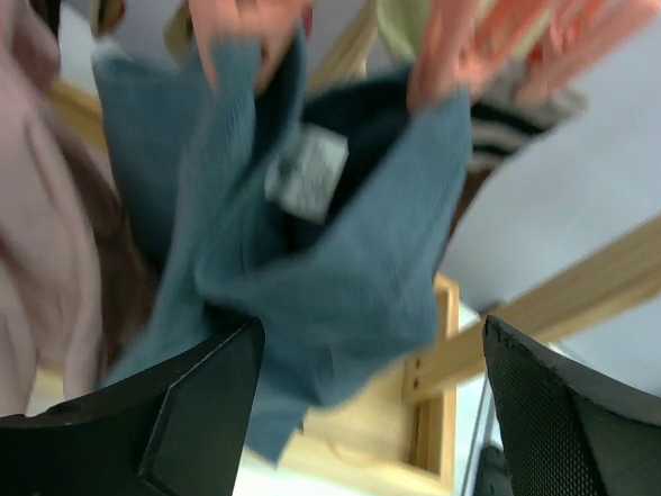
**How far does the TCP still need to travel forward to reach the level of the salmon-pink plastic clip at x=588, y=28? (in cm) Round it. Leave out the unit.**
8

**How far sideways must you move the gripper to be aligned with the salmon-pink plastic clip at x=588, y=28? (in cm) Round it.**
7 right

**Camera distance of the big teal cloth at x=341, y=295? (in cm) Round it. Leave out the unit.**
12

**From the tips of the fingers, how far is it to the dusty-pink garment at x=65, y=241? (in cm) Round it. Leave out the unit.**
11

